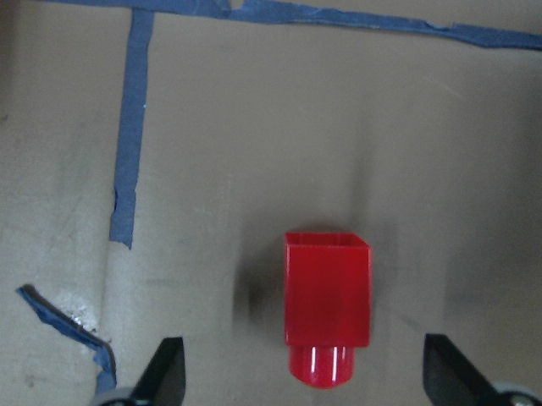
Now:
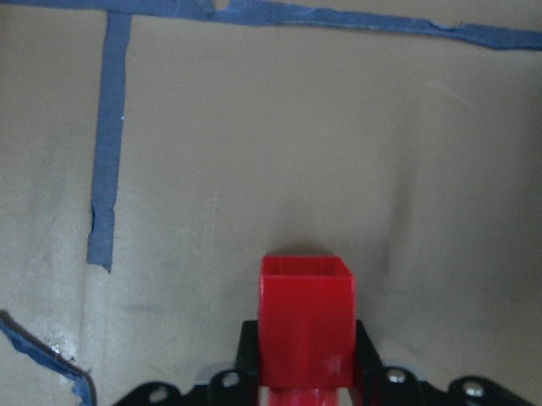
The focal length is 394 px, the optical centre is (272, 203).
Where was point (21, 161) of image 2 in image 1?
[50, 146]
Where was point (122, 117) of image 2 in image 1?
[144, 106]
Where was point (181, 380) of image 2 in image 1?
[195, 349]
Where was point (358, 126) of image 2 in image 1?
[360, 116]
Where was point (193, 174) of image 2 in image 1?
[209, 159]
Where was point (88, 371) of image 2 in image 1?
[108, 342]
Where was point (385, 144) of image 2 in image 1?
[385, 132]
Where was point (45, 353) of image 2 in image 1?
[68, 325]
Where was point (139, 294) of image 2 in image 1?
[157, 269]
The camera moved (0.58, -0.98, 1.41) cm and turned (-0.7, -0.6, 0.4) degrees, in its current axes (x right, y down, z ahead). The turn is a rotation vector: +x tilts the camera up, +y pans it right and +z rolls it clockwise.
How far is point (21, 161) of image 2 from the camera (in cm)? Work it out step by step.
Match in image 1: (50, 146)
Lens distortion: small
Without the rotation = (50, 146) rotated by (0.7, 0.6, -0.4) degrees = (55, 143)
Parallax in x = 55 - 21 = 34 px
Pixels from centre = 55 - 272 = -217 px
Depth = (focal length * move right - pixels from centre * move ahead) / parallax = (394 * 0.58 - (-217) * 1.41) / 34 = (228.52 - (-305.97)) / 34 = 534.49 / 34 = 15.7 cm
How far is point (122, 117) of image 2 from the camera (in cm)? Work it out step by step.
Match in image 1: (144, 106)
Lens distortion: small
Without the rotation = (144, 106) rotated by (0.7, 0.6, -0.4) degrees = (147, 102)
Parallax in x = 147 - 122 = 25 px
Pixels from centre = 147 - 272 = -125 px
Depth = (focal length * move right - pixels from centre * move ahead) / parallax = (394 * 0.58 - (-125) * 1.41) / 25 = (228.52 - (-176.25)) / 25 = 404.77 / 25 = 16.2 cm
